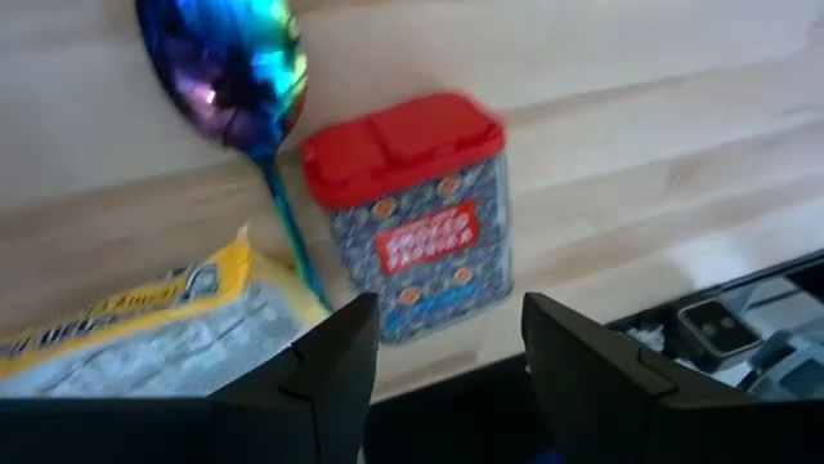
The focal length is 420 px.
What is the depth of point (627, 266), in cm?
27.9
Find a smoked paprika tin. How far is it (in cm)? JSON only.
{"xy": [404, 166], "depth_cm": 12.7}
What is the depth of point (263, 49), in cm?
12.1
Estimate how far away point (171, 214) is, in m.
0.158
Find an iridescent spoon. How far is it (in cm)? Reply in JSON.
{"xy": [227, 57], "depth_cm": 11.9}
